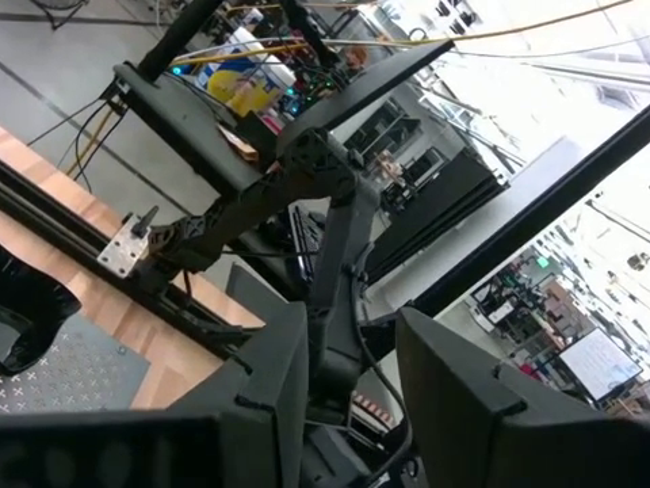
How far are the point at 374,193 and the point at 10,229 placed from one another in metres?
0.50

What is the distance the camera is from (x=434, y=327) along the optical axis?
9.1 cm

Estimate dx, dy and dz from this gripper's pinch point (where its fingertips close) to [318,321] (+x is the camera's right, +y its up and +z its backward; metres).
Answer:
(-0.014, -0.052, -0.296)

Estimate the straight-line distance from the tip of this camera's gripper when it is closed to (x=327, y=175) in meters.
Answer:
0.40

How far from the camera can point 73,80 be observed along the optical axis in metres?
3.04

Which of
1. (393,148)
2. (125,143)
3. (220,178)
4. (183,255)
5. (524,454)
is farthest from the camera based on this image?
(393,148)

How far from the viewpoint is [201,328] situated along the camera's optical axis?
0.72 metres

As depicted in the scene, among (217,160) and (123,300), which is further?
(217,160)

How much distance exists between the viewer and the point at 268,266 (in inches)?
40.51

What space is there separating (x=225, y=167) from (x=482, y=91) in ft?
13.32

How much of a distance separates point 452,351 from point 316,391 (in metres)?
0.34

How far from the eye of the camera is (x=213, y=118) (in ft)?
3.79

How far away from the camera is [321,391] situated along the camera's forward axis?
398mm

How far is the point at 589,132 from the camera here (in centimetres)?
379.0

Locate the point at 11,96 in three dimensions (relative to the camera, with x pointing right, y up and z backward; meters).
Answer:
(-1.730, 0.810, -2.372)

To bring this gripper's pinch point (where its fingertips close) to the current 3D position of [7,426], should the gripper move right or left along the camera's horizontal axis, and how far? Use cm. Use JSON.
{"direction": "left", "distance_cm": 3.4}

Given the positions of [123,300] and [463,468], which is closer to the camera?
[463,468]

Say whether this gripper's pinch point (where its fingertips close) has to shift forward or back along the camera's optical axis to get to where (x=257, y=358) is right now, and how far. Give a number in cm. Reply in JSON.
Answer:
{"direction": "back", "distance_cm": 3.5}

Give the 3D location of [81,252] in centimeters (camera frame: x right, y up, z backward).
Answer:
(-36.3, -1.3, -64.5)

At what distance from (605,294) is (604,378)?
0.82m

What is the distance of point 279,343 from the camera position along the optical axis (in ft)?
0.27

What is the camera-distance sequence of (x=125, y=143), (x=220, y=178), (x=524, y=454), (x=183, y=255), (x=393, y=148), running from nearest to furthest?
(x=524, y=454) → (x=183, y=255) → (x=220, y=178) → (x=125, y=143) → (x=393, y=148)

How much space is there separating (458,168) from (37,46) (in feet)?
11.53

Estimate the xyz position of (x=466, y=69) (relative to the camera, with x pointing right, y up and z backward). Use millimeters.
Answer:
(1398, 1723, -4363)

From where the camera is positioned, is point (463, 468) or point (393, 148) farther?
point (393, 148)

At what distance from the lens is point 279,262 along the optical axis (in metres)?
1.04

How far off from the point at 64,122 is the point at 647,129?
9.396 feet
